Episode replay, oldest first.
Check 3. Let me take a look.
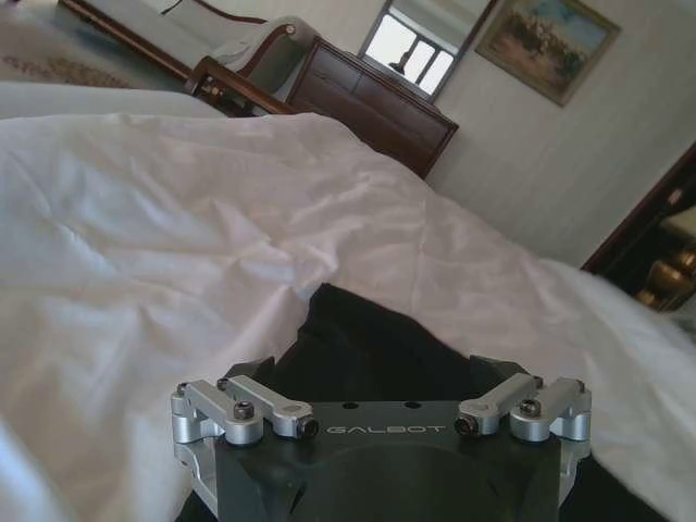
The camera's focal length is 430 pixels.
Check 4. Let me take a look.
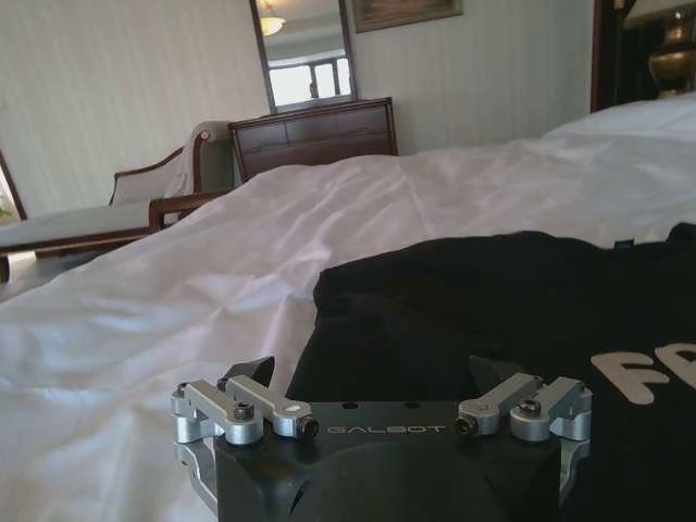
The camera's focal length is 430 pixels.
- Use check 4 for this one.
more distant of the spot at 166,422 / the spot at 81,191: the spot at 81,191
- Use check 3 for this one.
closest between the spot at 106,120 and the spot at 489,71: the spot at 106,120
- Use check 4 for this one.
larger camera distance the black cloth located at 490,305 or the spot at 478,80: the spot at 478,80
